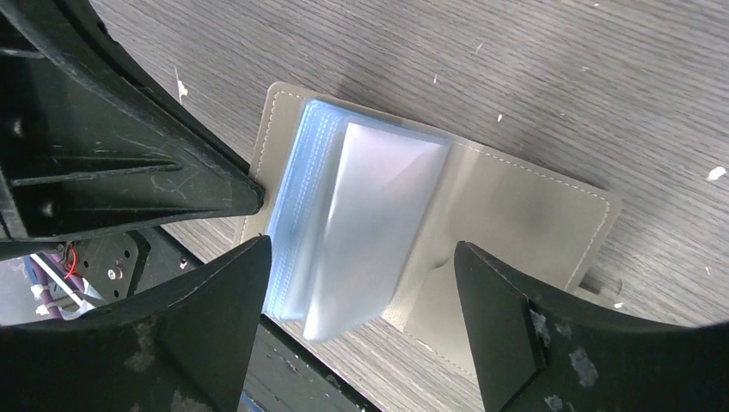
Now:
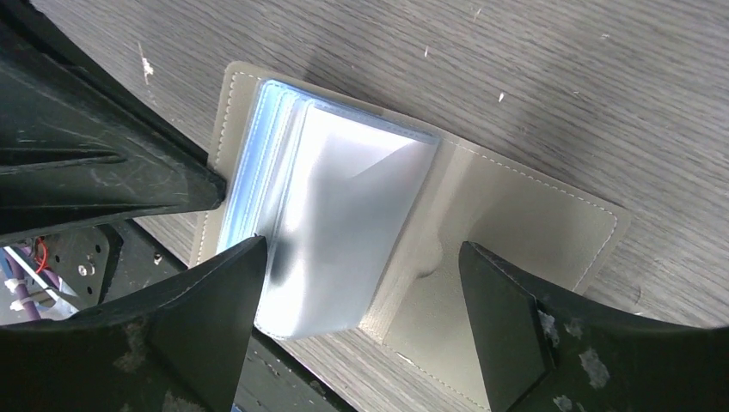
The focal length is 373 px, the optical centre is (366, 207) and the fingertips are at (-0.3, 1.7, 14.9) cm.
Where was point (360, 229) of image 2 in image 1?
[383, 224]
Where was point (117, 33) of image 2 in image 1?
[155, 59]
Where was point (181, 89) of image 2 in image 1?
[213, 109]
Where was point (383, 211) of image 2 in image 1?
[403, 207]
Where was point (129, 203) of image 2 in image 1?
[180, 207]
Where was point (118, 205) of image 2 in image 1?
[171, 209]
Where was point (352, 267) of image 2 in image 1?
[378, 261]
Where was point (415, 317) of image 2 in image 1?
[433, 305]
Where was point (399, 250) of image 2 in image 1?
[418, 243]
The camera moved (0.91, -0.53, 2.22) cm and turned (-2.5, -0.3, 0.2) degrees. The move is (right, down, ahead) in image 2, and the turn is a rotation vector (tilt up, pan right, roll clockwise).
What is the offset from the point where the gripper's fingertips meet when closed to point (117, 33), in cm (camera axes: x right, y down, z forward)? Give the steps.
Same point in image 1: (155, 59)
Lens distortion: small
Without the rotation = (155, 59) rotated by (2.5, 0.3, -0.2) degrees = (153, 41)
Parallax in x = 153 − 117 = 36 px
Pixels from centre = 153 − 366 = -213 px
Depth = (focal length × move right − pixels from centre × move ahead) ÷ parallax = (373 × 0.91 − (-213) × 2.22) ÷ 36 = (339.43 − (-472.86)) ÷ 36 = 812.29 ÷ 36 = 22.6 cm
Right of the camera ≈ -15.3 cm
Down from the camera ≈ -10.7 cm
From the fingertips = (right, down, depth) − fingertips = (-15.3, -10.7, 22.6) − (-0.3, 1.7, 14.9) = (-15.0, -12.4, 7.7) cm
Between the fingers? no
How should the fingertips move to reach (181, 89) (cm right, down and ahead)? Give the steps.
Same point in image 1: (213, 109)
Lens distortion: small
Without the rotation = (213, 109) rotated by (2.5, 0.3, -0.2) degrees = (213, 92)
Parallax in x = 213 − 181 = 32 px
Pixels from centre = 213 − 366 = -153 px
Depth = (focal length × move right − pixels from centre × move ahead) ÷ parallax = (373 × 0.91 − (-153) × 2.22) ÷ 32 = (339.43 − (-339.66)) ÷ 32 = 679.09 ÷ 32 = 21.2 cm
Right of the camera = (x − centre x) × depth ÷ focal length = (181 − 366) × 21.2 ÷ 373 = -10.5 cm
Down from the camera = (y − centre y) × depth ÷ focal length = (89 − 207) × 21.2 ÷ 373 = -6.7 cm
From the fingertips = (right, down, depth) − fingertips = (-10.5, -6.7, 21.2) − (-0.3, 1.7, 14.9) = (-10.2, -8.4, 6.3) cm
Between the fingers? no
